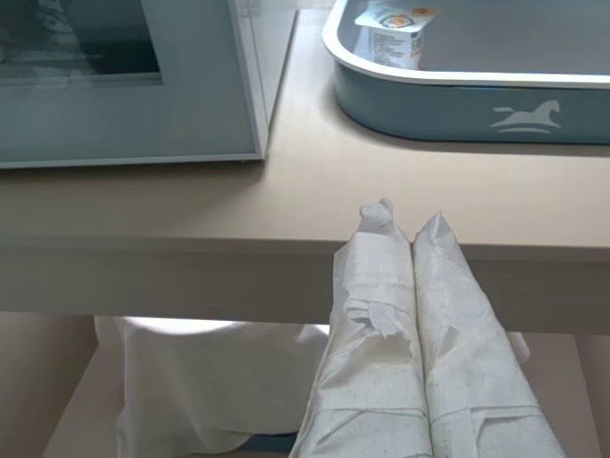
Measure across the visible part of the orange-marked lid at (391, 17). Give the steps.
True size ~ 6.2 cm
Endpoints: (361, 15), (429, 21)
Size in the image = sqrt((429 - 361)**2 + (21 - 15)**2) = 68 px
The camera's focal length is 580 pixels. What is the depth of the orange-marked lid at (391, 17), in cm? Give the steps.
Depth = focal length * true size / size in the image = 580 * 6.2 / 68 = 52.9 cm
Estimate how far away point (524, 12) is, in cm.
67.3
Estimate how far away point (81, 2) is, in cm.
37.5
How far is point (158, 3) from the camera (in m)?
0.37
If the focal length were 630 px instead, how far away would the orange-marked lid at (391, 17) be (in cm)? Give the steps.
Depth = focal length * true size / size in the image = 630 * 6.2 / 68 = 57.4 cm
